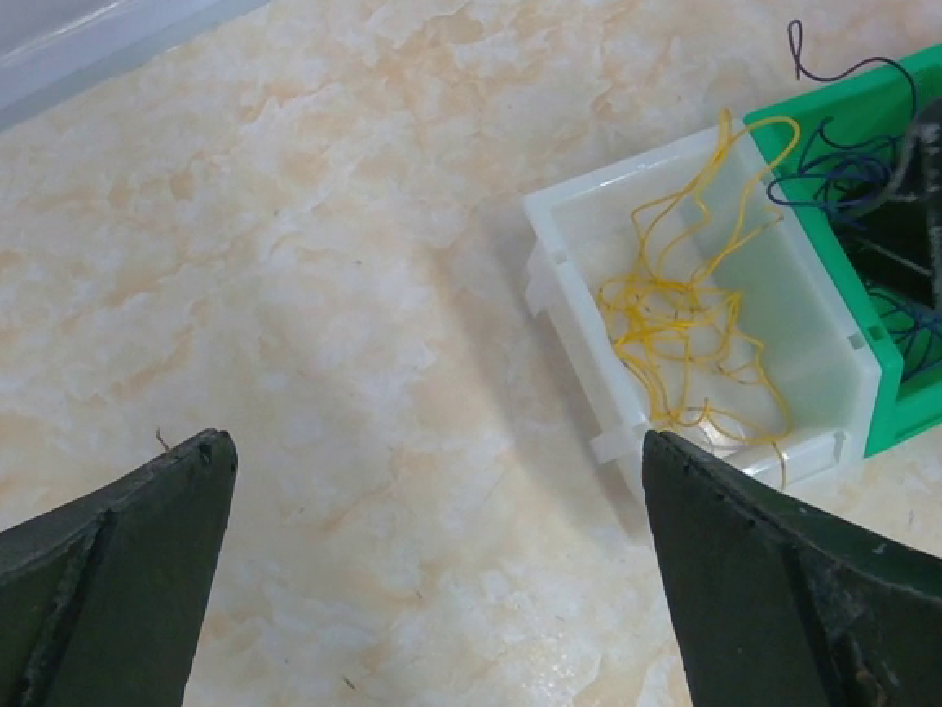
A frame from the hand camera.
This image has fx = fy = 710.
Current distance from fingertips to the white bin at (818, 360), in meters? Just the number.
0.266
